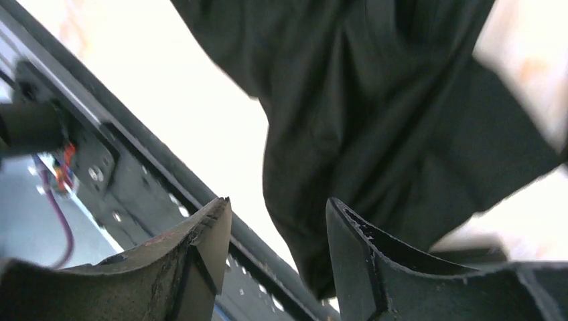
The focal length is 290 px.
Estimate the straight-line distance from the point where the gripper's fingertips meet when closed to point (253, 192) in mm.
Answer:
102

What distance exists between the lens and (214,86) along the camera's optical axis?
24.3cm

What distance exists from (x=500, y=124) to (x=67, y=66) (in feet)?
1.385

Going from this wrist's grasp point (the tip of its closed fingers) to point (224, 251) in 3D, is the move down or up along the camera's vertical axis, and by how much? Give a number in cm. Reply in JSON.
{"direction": "down", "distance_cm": 2.0}

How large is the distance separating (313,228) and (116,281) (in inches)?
6.78

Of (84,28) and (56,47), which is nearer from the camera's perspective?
(84,28)

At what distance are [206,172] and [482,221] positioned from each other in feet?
0.709

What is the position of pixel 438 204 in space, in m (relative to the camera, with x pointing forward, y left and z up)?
(0.173, -0.093, -0.026)

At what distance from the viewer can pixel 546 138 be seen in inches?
6.05

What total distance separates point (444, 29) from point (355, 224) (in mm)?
122

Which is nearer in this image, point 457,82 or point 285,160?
point 457,82

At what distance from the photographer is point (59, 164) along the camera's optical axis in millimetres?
362

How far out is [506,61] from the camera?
155mm

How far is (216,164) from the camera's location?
0.260 meters

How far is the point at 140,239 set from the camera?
0.321m

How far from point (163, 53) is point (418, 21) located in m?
0.212

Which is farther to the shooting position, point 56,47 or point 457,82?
point 56,47

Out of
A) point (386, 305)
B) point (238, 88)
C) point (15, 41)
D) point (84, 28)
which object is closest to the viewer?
point (386, 305)

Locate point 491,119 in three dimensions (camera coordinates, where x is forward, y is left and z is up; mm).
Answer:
(162, -117, 24)

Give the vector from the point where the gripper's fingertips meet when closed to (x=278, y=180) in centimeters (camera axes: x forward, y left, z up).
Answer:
(5.8, 0.0, 0.7)

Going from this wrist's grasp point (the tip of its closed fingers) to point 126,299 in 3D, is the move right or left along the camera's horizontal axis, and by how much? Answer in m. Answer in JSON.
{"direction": "left", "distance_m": 0.024}

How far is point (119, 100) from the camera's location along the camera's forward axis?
0.305 meters

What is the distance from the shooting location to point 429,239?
0.185 meters

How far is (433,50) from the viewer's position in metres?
0.156

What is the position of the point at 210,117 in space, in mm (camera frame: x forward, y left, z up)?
(252, 64, 39)

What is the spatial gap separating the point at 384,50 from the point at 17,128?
1.159 ft

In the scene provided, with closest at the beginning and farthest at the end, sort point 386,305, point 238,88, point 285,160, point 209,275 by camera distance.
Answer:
1. point 386,305
2. point 209,275
3. point 285,160
4. point 238,88
